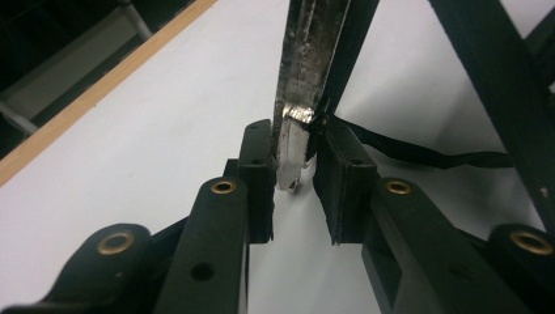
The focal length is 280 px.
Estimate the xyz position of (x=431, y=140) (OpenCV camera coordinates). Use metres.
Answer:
(0.088, -0.009, 0.160)

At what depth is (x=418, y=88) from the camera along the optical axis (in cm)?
18.7

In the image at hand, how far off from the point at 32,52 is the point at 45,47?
6.6 centimetres

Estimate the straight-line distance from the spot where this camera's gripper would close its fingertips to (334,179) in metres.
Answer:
0.025

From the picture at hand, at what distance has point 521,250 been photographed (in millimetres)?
57

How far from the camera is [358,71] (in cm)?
21.6

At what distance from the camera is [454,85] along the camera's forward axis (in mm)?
180

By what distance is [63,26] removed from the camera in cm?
146.8

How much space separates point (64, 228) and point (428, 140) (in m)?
0.245

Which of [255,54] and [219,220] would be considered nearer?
[219,220]

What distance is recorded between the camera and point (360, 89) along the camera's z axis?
0.663ft

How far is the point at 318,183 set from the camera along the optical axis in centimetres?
10.6

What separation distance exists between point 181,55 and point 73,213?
0.199 meters

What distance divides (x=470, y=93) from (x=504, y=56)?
99 mm

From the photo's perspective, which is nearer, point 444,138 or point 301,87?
point 301,87

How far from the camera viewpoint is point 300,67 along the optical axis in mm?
84

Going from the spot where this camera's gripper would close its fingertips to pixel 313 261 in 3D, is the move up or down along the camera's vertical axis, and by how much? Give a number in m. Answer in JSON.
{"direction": "down", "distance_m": 0.044}

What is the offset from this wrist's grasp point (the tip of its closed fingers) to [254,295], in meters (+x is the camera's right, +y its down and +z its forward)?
(-0.021, 0.059, 0.022)

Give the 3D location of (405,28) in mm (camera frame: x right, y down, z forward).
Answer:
(108, -107, 235)

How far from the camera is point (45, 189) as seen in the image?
232 mm

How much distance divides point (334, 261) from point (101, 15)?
1976mm

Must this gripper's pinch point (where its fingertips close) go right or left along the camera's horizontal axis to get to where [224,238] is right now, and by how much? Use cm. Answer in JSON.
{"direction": "left", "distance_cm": 2.2}

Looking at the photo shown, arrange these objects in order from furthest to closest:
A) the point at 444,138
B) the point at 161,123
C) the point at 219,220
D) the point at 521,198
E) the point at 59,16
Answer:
the point at 59,16, the point at 161,123, the point at 444,138, the point at 521,198, the point at 219,220

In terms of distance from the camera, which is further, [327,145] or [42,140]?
[42,140]

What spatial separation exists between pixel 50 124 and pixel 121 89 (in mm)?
93

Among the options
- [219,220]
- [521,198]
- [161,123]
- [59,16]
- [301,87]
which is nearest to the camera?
[219,220]

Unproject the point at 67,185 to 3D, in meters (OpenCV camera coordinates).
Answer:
(-0.168, 0.023, 0.226)
